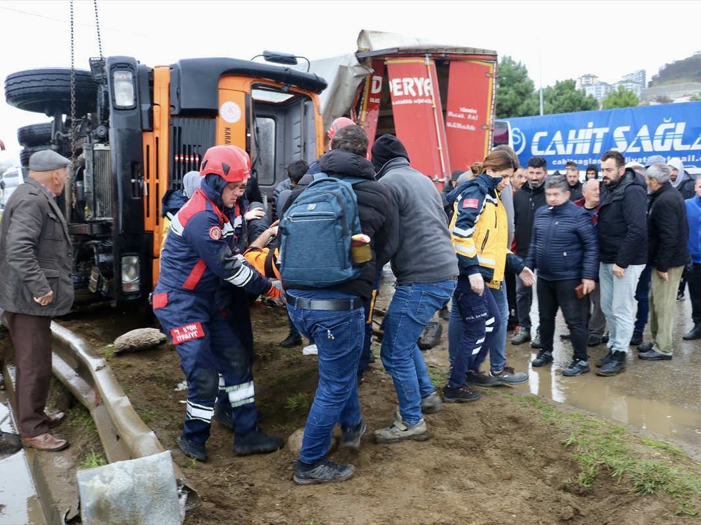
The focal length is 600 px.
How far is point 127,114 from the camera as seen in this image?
5.69 metres

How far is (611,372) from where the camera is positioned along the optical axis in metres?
5.32

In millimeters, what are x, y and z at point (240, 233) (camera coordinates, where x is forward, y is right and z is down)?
(4094, -752, -200)

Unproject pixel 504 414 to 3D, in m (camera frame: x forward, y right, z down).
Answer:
(4.15, 1.08, 1.07)

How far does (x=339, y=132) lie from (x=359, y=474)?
1.95m

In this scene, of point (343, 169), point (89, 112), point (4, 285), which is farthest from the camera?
point (89, 112)

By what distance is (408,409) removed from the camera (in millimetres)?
3774

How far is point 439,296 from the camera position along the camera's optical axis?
3.74m

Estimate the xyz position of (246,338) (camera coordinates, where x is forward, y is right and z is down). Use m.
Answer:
(4.05, -0.70, 0.51)

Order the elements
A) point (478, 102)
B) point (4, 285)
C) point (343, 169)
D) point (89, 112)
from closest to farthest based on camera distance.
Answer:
point (343, 169) → point (4, 285) → point (89, 112) → point (478, 102)

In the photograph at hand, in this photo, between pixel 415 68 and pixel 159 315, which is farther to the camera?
pixel 415 68

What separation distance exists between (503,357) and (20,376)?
359 cm

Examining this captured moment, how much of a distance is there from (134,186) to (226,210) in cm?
253

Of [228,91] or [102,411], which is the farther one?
[228,91]

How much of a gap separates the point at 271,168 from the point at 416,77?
10.1ft

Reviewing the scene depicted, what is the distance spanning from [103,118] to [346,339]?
4.30 meters

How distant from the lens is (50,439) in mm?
4049

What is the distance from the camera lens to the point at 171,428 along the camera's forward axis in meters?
4.08

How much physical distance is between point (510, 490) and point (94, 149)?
4889 mm

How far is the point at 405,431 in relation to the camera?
3780 millimetres

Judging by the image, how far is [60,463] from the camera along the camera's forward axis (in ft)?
12.6

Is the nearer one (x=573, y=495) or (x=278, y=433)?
(x=573, y=495)

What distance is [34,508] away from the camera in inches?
143
